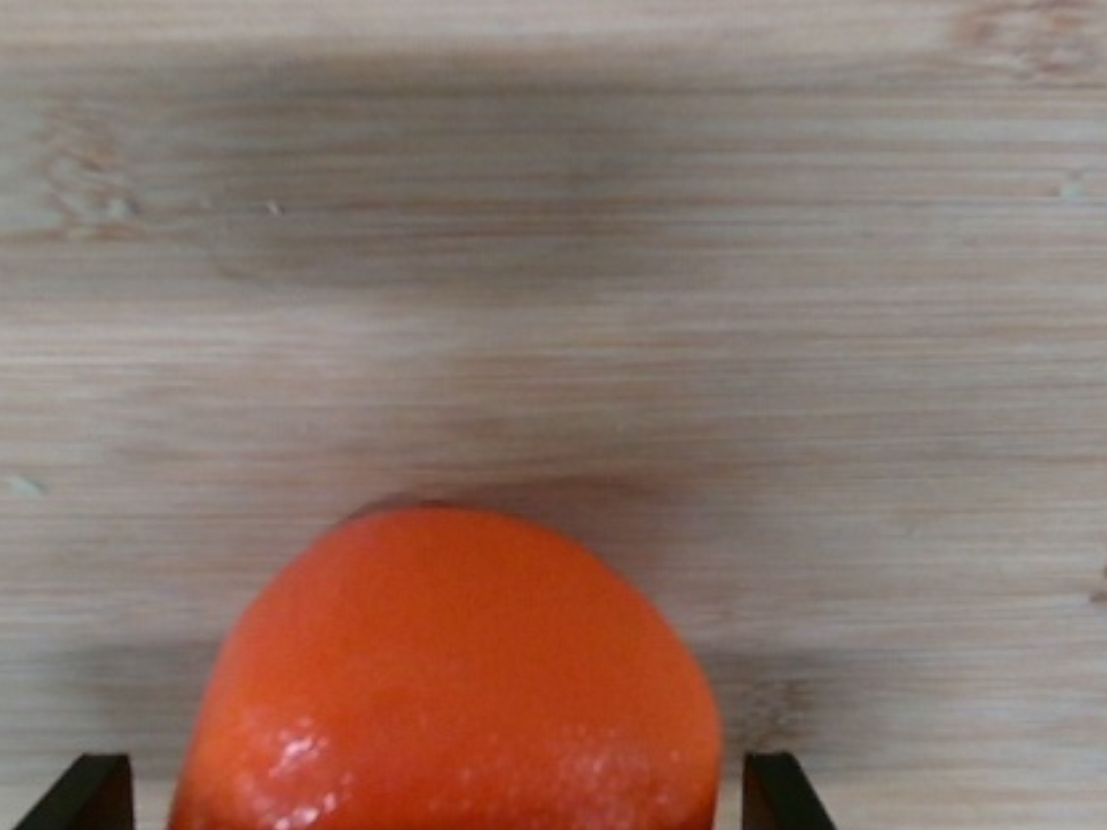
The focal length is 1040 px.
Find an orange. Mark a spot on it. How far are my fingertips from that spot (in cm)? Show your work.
Where the fingertips would meet: at (441, 776), depth ~ 16.4 cm
Orange: at (445, 751), depth ~ 11.1 cm
Ahead = object depth - fingertip depth = 11.1 - 16.4 = -5.3 cm
Right of the fingertips ~ 0.4 cm
Down from the fingertips ~ -2.3 cm
Straight-line distance = sqrt(ahead**2 + right**2 + down**2) = sqrt((-5.3)**2 + 0.4**2 + (-2.3)**2) = 5.8 cm
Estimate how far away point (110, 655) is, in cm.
15.6
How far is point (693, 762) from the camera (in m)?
0.12
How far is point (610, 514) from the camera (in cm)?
14.7
